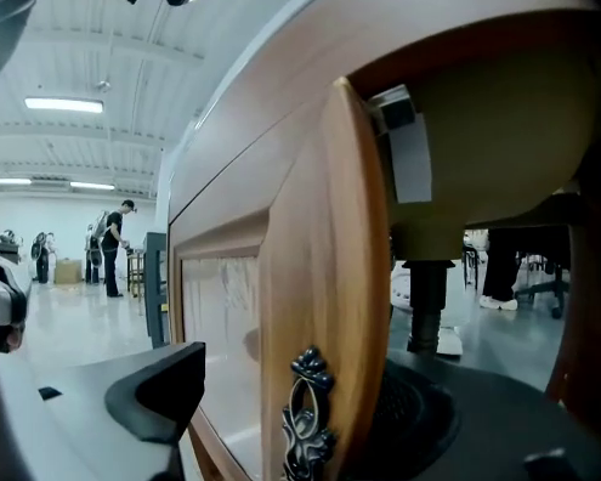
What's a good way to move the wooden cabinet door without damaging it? Hold it by its ornate metal handle or its edge and swing it gently on its hinges.
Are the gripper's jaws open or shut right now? The gripper looks open, with dark jaws visible on both sides of the cabinet door's edge.
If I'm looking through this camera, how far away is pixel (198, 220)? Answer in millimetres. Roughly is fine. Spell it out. one hundred thirty-five millimetres
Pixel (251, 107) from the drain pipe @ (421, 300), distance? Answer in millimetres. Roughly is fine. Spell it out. two hundred twenty-five millimetres
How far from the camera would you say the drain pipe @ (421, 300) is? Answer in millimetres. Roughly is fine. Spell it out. one hundred seventy-four millimetres
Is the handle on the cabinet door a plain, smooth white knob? No, it's a dark, ornate metal handle.
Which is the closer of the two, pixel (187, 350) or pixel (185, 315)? pixel (187, 350)
